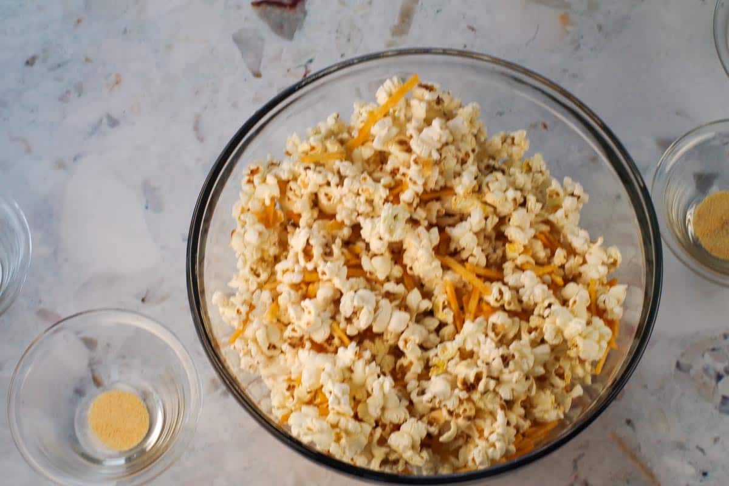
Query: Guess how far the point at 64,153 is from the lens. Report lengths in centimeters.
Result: Roughly 55.6 cm
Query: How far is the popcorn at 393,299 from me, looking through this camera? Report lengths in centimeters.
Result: Roughly 45.2 cm
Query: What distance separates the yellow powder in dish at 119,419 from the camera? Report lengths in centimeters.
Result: Roughly 54.1 cm
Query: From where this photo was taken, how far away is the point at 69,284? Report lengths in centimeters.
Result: Roughly 54.4 cm
